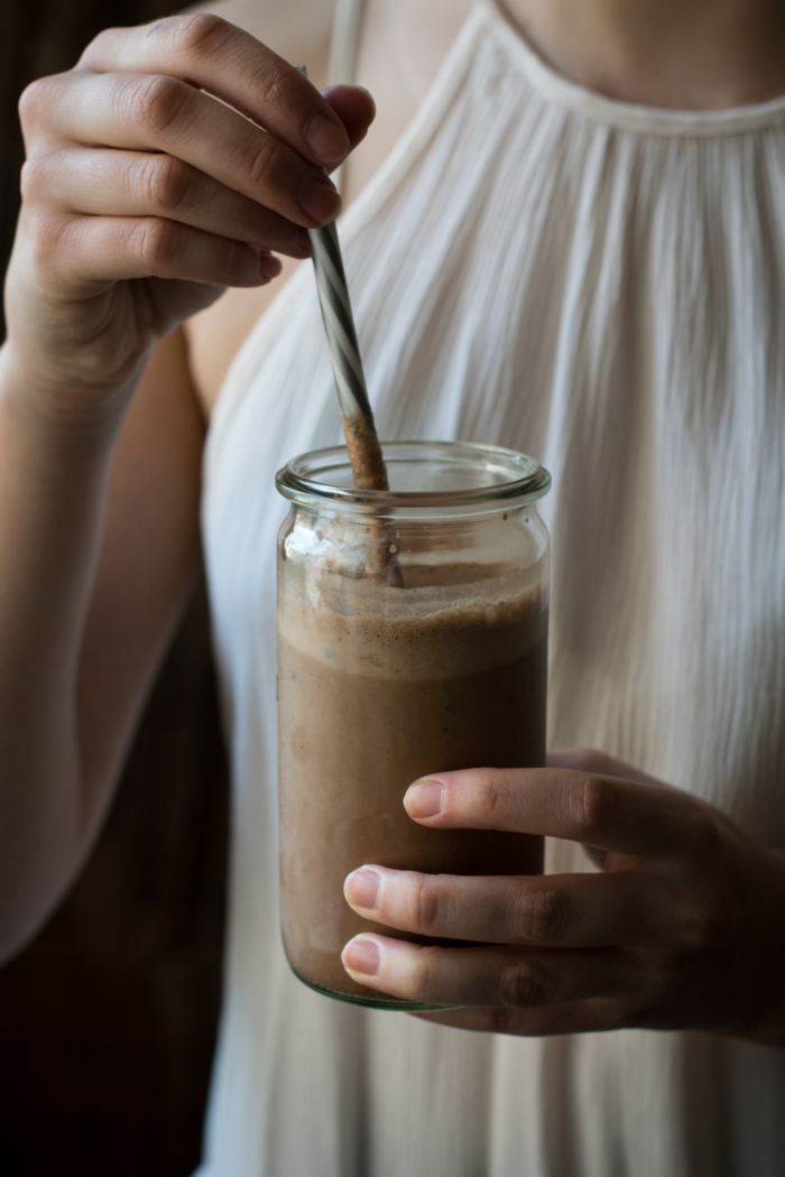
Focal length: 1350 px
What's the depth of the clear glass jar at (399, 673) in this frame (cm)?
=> I'd say 32.0 centimetres.
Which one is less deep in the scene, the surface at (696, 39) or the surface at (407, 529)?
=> The surface at (407, 529) is closer.
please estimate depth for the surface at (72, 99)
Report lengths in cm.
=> Around 33.2 centimetres.
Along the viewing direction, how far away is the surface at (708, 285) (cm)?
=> 45.9 centimetres or so.
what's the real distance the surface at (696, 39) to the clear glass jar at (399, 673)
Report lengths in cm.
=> Somewhere around 27.1 centimetres.
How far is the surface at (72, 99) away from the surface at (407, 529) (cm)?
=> I'd say 13.5 centimetres.
